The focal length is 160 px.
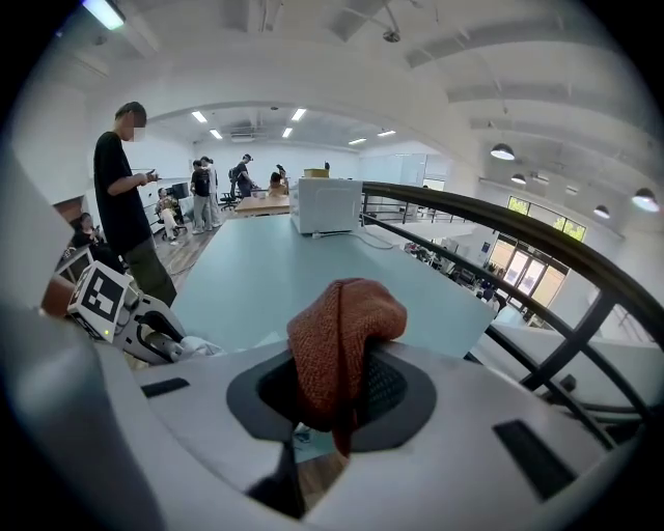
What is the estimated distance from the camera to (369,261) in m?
0.543

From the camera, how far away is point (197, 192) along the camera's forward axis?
109.07 inches

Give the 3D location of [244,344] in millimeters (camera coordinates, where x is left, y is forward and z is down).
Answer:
(164, 240, 152)

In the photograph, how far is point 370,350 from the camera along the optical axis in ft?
0.274

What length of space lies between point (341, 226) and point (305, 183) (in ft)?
0.867

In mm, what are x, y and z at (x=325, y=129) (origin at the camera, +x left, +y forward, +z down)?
(346, 4473, -4538)

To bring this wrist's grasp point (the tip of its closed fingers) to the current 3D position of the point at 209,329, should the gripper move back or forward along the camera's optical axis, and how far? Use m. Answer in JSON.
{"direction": "forward", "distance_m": 0.146}

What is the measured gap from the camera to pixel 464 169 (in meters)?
3.949

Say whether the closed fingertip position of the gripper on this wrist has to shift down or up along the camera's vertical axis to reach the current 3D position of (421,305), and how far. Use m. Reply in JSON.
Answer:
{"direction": "down", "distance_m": 0.060}

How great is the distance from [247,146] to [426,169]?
6385mm

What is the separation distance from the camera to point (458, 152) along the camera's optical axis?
342.2cm

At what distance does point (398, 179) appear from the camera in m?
5.192

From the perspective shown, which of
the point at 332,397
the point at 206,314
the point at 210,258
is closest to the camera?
the point at 332,397

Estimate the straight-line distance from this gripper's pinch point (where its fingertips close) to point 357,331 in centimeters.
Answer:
3.1

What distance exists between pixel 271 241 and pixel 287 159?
19.125 feet

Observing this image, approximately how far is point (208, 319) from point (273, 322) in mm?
150

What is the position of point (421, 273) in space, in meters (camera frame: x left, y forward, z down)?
(-0.294, 0.493, 0.043)

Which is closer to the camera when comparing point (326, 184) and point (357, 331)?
point (357, 331)

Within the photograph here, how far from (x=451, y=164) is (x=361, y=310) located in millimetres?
6328

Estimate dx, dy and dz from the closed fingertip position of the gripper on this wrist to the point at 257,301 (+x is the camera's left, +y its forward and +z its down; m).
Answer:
(0.175, 0.234, 0.043)

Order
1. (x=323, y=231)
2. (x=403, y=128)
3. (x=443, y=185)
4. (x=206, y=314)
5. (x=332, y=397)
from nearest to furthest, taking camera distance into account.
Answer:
(x=332, y=397)
(x=206, y=314)
(x=323, y=231)
(x=403, y=128)
(x=443, y=185)

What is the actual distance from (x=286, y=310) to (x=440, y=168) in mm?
6220

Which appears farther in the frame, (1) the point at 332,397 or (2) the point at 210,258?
(2) the point at 210,258

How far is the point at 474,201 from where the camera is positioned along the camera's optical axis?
42.7cm

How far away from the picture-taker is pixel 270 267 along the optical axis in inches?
18.63

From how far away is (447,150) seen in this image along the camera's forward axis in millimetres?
3375

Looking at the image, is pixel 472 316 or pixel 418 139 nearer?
pixel 472 316
